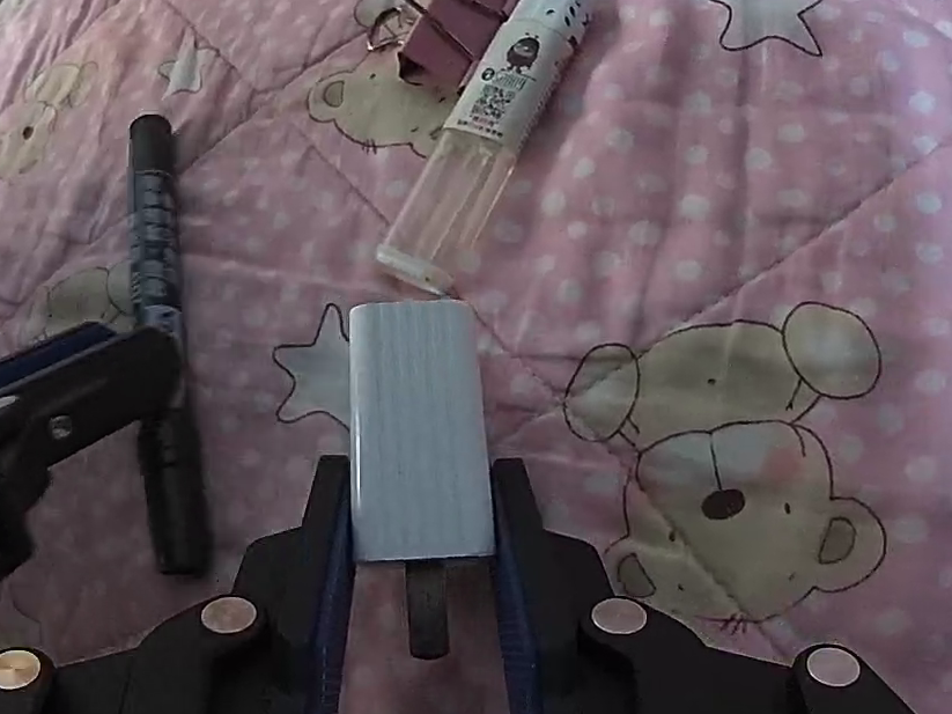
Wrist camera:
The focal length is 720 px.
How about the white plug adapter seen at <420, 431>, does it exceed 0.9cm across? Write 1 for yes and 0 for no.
1
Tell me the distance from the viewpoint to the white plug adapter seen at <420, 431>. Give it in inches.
The distance between the lens and the white plug adapter seen at <420, 431> is 4.2in.
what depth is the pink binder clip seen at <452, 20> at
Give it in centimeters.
From the lens, the pink binder clip seen at <452, 20> is about 16.6cm away.
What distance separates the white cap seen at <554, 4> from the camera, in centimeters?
The estimated depth of the white cap seen at <554, 4> from the camera is 15.6cm.
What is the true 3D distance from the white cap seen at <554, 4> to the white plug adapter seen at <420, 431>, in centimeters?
The real-world distance between the white cap seen at <554, 4> and the white plug adapter seen at <420, 431> is approximately 10.7cm.
